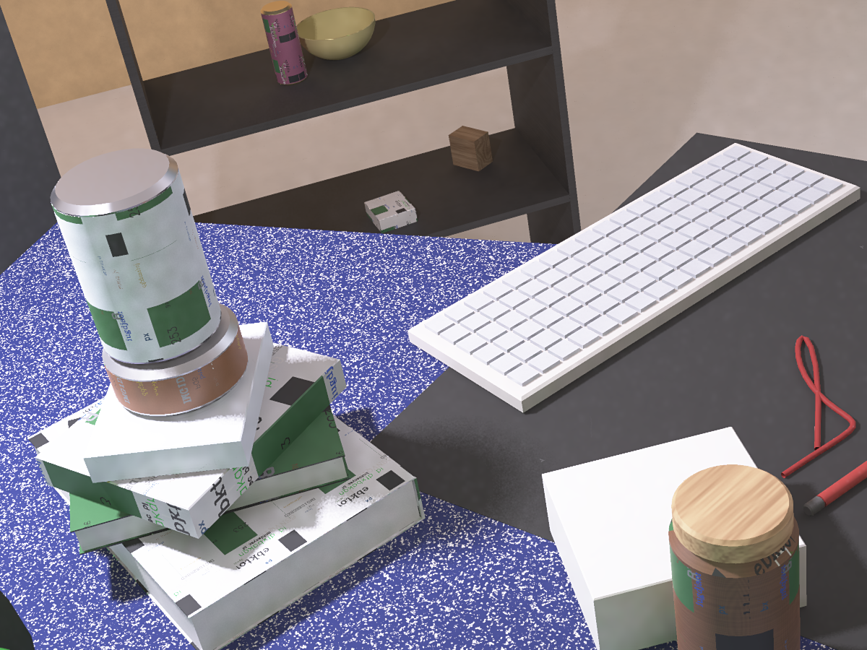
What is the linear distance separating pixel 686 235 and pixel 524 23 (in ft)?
4.597

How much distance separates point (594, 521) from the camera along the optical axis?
0.764 metres

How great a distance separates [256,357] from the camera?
0.861m

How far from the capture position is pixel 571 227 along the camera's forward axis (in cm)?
249.2

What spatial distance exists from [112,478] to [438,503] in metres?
0.205

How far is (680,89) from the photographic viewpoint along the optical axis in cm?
339.1

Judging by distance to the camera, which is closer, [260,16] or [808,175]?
[808,175]

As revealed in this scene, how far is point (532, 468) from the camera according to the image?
0.882 meters

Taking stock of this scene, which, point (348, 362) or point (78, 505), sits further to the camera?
point (348, 362)

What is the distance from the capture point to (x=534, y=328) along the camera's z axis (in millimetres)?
982

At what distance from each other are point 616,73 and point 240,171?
1003mm

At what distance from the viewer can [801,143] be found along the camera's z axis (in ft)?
10.081

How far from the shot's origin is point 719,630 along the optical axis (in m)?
0.659

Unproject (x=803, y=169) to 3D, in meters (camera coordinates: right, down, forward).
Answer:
(0.302, -0.127, 1.113)

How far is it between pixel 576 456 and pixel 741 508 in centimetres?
24.7

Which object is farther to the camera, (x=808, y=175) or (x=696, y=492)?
(x=808, y=175)

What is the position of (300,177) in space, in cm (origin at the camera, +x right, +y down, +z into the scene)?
(-32.6, -36.1, 332.8)
